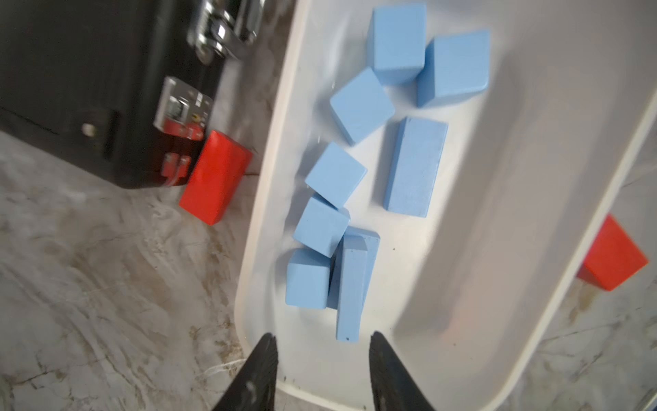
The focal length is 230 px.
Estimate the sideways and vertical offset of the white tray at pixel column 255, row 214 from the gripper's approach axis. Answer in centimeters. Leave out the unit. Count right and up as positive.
-3.6, 3.3

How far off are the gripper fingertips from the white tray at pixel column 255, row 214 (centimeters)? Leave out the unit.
6.5

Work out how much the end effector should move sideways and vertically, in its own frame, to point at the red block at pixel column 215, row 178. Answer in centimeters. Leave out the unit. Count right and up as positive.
-8.0, 3.2

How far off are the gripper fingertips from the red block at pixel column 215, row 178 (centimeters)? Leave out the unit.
13.1

